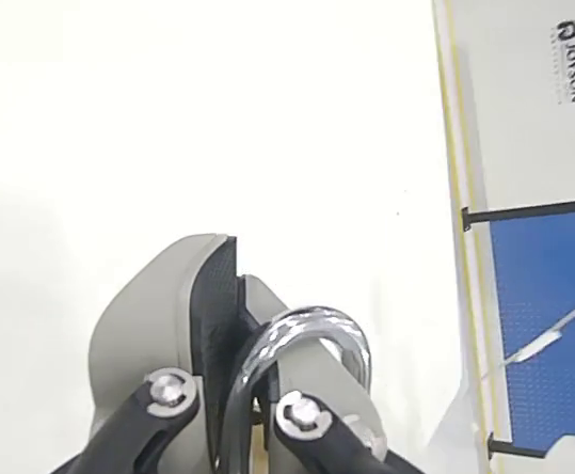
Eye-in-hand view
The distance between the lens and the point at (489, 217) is 2866 mm.
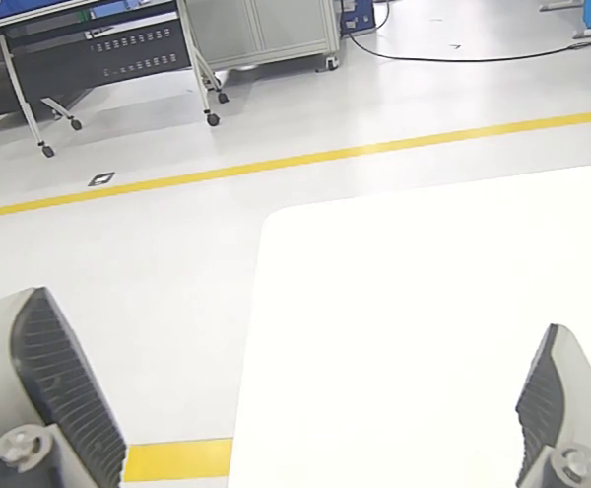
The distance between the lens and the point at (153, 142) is 2826 mm.
